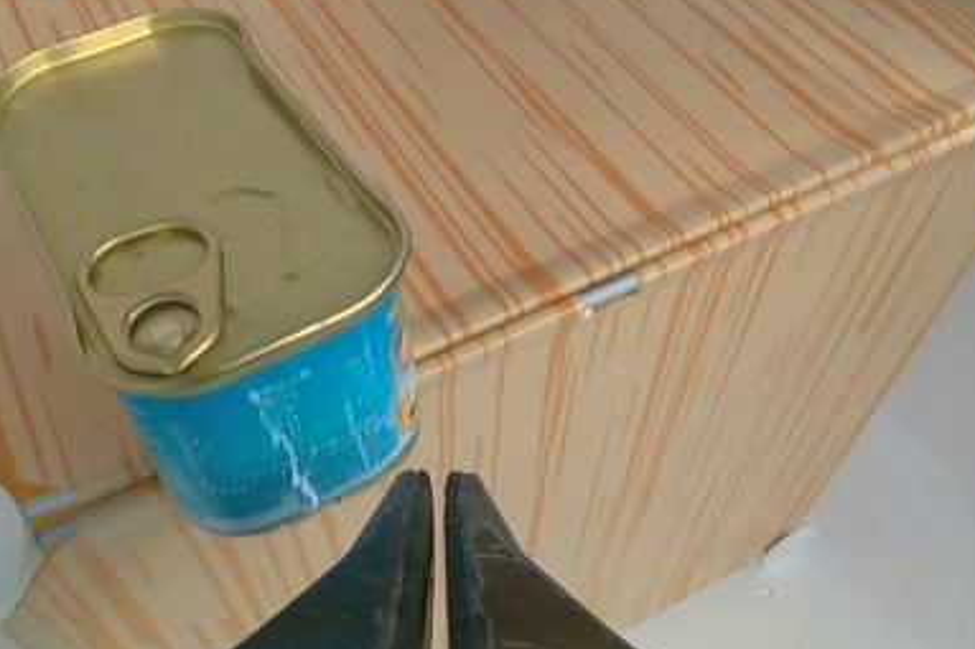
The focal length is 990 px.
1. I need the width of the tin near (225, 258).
5.4 cm
